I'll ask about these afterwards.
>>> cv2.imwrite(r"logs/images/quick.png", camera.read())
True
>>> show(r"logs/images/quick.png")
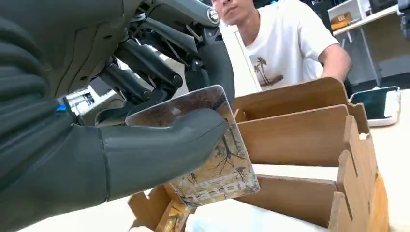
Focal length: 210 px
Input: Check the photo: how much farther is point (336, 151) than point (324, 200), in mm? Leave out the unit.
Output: 38
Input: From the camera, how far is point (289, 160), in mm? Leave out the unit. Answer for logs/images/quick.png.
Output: 184
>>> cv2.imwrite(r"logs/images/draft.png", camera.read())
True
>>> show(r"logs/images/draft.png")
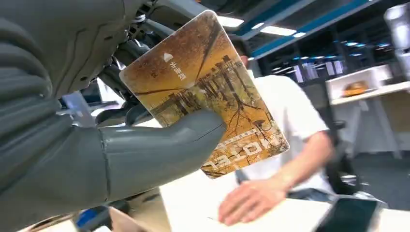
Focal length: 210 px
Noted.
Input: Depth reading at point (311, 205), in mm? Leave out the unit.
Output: 397
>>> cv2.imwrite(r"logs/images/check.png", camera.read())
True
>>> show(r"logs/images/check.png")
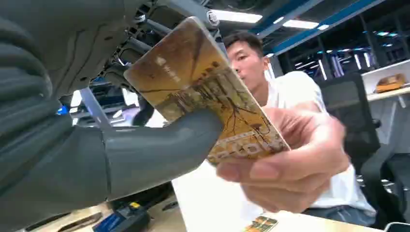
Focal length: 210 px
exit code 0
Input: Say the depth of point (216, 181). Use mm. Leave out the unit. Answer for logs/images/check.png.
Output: 402
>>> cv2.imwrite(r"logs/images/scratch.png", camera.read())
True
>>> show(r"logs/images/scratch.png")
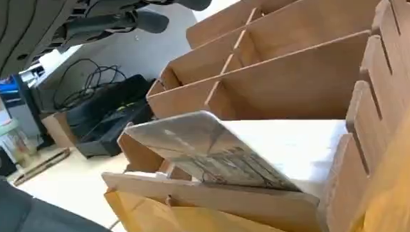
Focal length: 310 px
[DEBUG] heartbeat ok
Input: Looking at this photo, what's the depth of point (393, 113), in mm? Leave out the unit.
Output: 137
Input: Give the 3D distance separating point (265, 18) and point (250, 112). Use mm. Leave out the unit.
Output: 69
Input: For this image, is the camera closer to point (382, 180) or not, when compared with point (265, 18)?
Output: yes
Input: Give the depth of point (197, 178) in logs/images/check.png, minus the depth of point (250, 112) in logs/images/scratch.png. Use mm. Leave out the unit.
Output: 181
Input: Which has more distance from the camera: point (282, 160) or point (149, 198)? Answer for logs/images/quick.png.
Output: point (149, 198)
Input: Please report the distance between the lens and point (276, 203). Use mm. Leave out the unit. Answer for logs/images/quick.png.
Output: 146
